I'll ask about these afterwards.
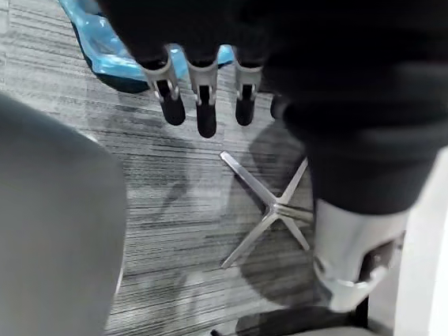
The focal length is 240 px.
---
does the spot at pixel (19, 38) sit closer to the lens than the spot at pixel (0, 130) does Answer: Nope.
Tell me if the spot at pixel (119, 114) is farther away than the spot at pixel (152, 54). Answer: Yep.
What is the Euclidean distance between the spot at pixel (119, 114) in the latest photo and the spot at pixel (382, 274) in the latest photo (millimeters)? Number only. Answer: 597
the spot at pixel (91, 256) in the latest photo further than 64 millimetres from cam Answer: Yep.
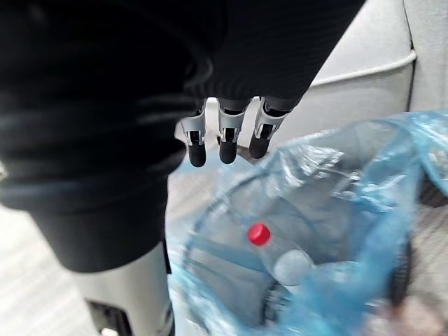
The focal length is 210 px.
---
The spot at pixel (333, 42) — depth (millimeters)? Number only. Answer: 62
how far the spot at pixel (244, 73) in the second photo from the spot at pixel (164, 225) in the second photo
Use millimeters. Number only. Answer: 55
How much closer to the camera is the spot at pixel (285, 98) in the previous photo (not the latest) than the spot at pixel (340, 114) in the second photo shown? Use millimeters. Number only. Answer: 244
